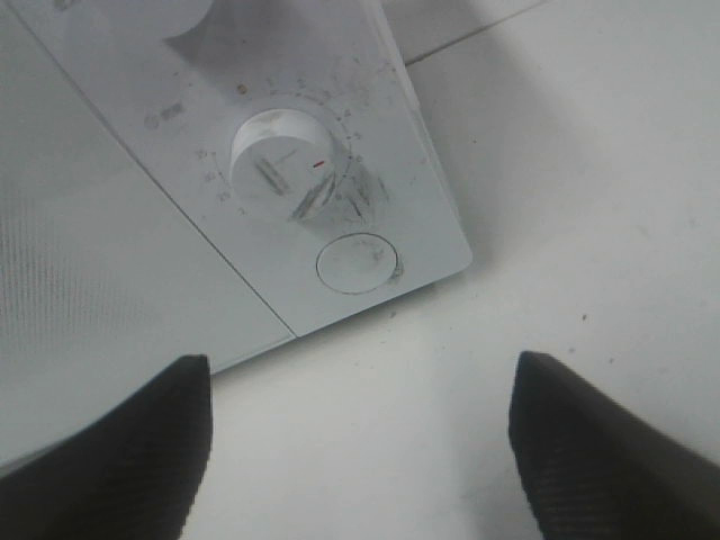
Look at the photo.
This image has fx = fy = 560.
Operator: Depth to point <124, 176>, please. (in centimetres)
Robot: Point <124, 176> sits about 20.2 centimeters away.
Operator: How do point <137, 356> and point <297, 199> compare, which is closer to the camera?
Robot: It's point <297, 199>.
Operator: What's the camera's distance to point <669, 145> in centimetres?
Robot: About 27.9 centimeters from the camera.
